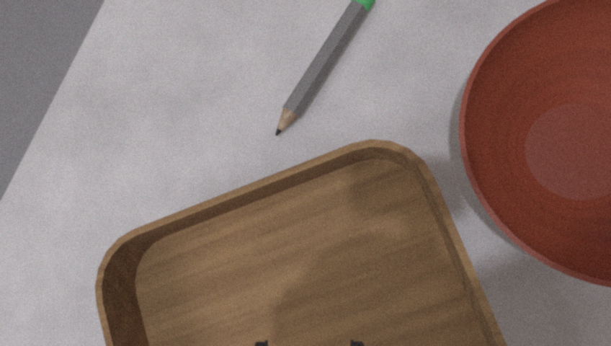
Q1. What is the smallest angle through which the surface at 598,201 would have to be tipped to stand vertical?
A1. about 54°

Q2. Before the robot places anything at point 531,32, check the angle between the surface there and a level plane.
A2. about 59°

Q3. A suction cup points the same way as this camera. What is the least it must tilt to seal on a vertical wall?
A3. about 76°

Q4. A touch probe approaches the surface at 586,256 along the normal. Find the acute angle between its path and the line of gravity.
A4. about 52°

